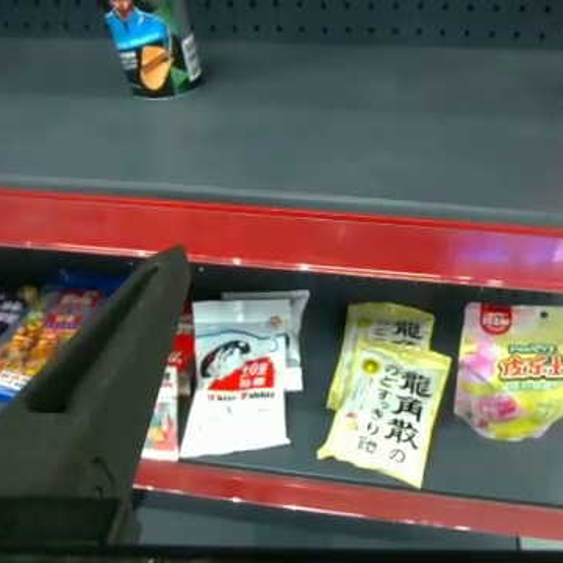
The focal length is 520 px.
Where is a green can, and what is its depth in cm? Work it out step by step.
Pixel: (149, 25)
Opposite edges: (119, 54), (192, 35)
Span in pixels = sqrt((192 - 119)^2 + (54 - 35)^2) = 75 px
True span ≈ 6.2 cm
Depth = focal length * true span / span in pixels = 520 * 6.2 / 75 = 43.0 cm
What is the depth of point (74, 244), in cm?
36.3
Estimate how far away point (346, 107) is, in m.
0.441
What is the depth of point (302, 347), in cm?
77.3
